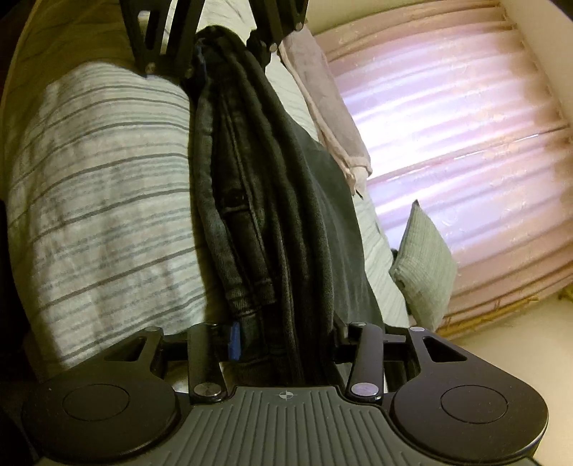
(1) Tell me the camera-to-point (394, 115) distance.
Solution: approx. 1.477 m
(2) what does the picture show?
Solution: A wrist or gripper camera view of dark trousers lying on a pale quilted bed, with a black gamepad-like object at the bottom of the frame.
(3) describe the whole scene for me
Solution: A dark pair of trousers is bunched up on a bed with a light, ribbed quilt, and black gripper fingers come in from the top. A black object shaped like a game controller fills the bottom edge. Behind are a pinkish-beige cloth or cushion, a greenish-grey pillow and wood-framed panels with a lilac tint.
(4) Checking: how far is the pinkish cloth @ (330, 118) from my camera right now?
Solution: approx. 0.630 m
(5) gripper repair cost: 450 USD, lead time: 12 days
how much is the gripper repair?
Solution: 450 USD
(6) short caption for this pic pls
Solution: Dark trousers on a quilted bed
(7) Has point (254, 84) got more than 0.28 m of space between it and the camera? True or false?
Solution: false
